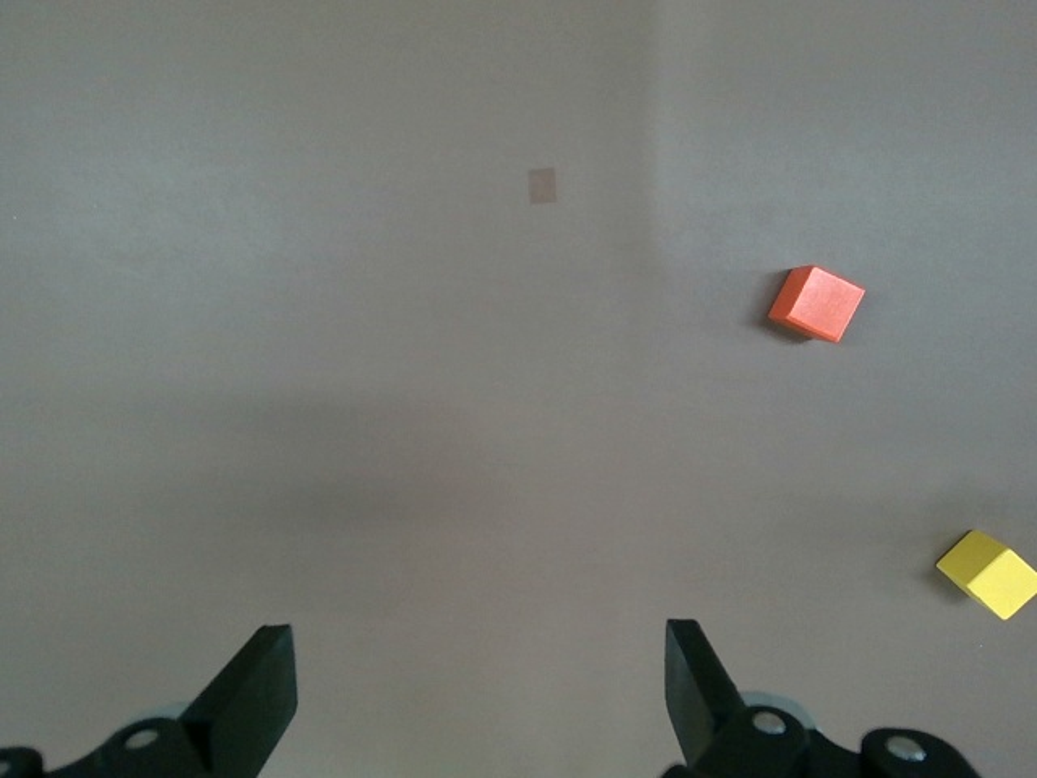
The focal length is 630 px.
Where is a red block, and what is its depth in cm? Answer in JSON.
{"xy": [815, 303], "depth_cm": 51.8}
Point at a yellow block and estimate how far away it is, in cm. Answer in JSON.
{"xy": [989, 571], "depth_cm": 54.9}
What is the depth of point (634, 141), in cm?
54.7
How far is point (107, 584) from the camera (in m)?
0.631
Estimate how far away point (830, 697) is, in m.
0.620
